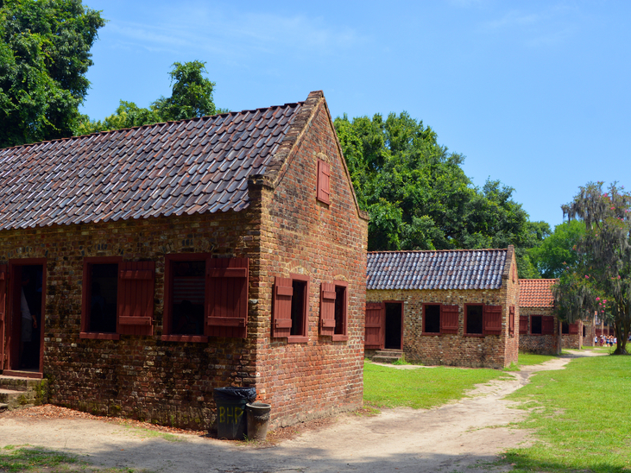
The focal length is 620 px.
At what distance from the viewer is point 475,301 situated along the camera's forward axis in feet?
90.6

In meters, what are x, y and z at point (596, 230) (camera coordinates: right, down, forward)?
(17.07, -0.40, 39.11)

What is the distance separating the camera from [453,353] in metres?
27.9

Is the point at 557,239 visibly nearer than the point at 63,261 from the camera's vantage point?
No

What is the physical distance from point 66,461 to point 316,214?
21.6 ft

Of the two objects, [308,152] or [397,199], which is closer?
[308,152]

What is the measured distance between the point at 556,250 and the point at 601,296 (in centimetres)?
4235

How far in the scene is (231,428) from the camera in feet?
33.1

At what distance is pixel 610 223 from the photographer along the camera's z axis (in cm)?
3830

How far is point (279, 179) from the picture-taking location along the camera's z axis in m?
11.1

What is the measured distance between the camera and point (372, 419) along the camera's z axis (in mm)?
13507

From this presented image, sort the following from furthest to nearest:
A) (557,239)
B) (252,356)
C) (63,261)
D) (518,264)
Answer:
(557,239) > (518,264) > (63,261) > (252,356)

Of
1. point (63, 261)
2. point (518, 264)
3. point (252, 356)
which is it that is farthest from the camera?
point (518, 264)

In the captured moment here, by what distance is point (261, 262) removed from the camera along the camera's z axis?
10.5 m

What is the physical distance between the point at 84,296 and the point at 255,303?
3852 mm

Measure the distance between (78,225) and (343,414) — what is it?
6.82 meters

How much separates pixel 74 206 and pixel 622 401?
13.5 metres

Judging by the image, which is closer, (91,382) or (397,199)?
(91,382)

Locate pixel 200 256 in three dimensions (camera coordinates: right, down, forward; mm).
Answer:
(-2034, 359, 10948)

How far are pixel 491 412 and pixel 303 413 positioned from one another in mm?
5321

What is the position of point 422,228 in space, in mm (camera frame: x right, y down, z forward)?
(6920, -532, 40968)

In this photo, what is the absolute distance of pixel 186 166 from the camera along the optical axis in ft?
41.9

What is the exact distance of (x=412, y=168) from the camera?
149 feet
